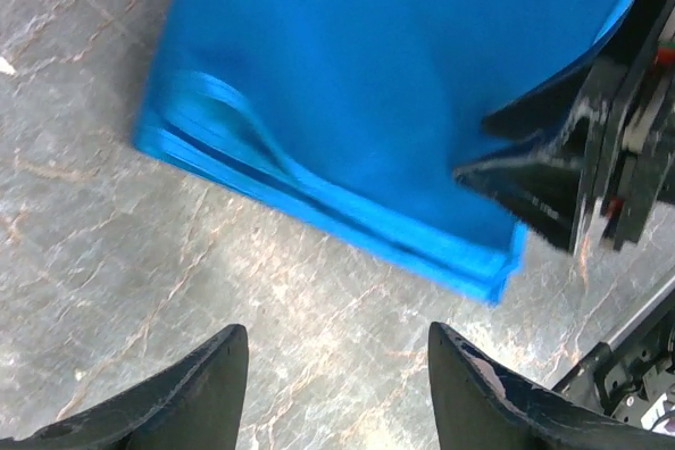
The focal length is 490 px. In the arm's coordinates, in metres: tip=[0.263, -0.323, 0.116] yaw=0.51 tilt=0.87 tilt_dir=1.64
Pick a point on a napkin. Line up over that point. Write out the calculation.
Napkin: pixel (364, 114)
Going straight down, the gripper lands at: (240, 289)
Offset right in the picture: about 0.067 m
Offset up in the picture: about 0.089 m
Picture right, in the arm's axes = (cos(yaw), sin(yaw)) = (cos(0.51), sin(0.51)) = (0.873, 0.488)
Picture up, in the arm's axes = (-sin(yaw), cos(yaw)) = (-0.488, 0.873)
Move = offset right * picture right + offset up * picture up = 0.067 * (0.873, 0.488) + 0.089 * (-0.488, 0.873) = (0.015, 0.110) m
Goal = tip + move = (0.263, -0.323) + (0.015, 0.110) = (0.278, -0.213) m
Length of the move = sqrt(0.015^2 + 0.110^2) = 0.111 m
Lined up before moving (within 0.02 m)? 0.111 >= 0.02, so no
